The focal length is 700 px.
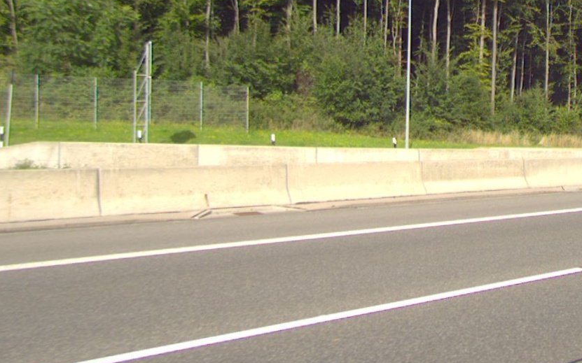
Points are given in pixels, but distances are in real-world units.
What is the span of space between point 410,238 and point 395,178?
236 inches

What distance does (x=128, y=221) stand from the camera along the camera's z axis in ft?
38.9

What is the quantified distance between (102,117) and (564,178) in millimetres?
29052

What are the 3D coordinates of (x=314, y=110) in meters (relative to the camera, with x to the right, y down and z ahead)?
(1.58, -4.42, 45.59)

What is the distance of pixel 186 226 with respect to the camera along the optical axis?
36.8ft

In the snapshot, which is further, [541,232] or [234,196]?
[234,196]

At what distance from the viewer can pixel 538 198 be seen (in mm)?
15145

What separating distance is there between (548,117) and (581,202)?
38494 millimetres

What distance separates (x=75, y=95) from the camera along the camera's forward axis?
42174 mm

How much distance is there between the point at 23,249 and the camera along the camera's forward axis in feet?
31.0

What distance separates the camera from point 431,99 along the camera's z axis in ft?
151

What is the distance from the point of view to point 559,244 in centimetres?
883

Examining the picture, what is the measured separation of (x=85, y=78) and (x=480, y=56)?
4343 centimetres

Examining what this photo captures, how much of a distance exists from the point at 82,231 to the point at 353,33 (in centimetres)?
3845

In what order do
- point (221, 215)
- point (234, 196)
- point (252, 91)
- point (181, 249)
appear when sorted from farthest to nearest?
point (252, 91), point (234, 196), point (221, 215), point (181, 249)

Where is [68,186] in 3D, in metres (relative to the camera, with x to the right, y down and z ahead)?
(-3.49, 0.05, 12.17)

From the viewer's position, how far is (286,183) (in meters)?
14.1

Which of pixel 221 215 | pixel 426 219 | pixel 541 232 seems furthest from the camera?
pixel 221 215

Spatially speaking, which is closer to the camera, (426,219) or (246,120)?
(426,219)

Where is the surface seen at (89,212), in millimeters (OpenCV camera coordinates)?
(-3178, 455, 12197)

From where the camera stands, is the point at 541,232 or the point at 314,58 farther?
the point at 314,58

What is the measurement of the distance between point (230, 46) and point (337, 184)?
1404 inches

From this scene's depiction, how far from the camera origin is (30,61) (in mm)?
45369
